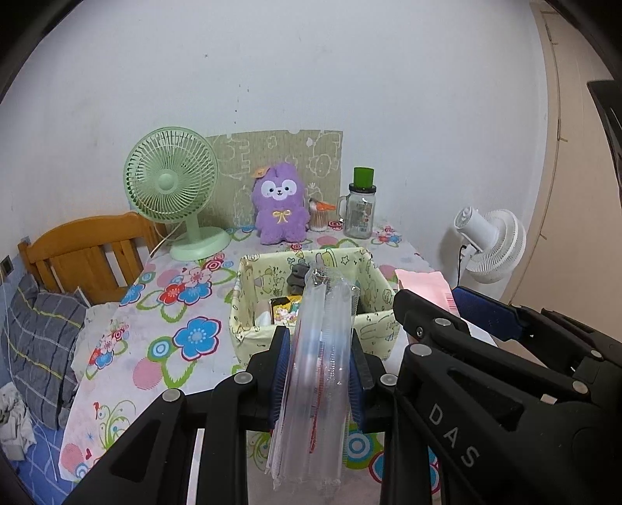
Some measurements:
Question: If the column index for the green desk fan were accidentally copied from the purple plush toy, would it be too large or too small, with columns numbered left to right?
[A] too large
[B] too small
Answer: A

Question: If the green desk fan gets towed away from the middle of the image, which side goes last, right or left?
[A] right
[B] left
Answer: A

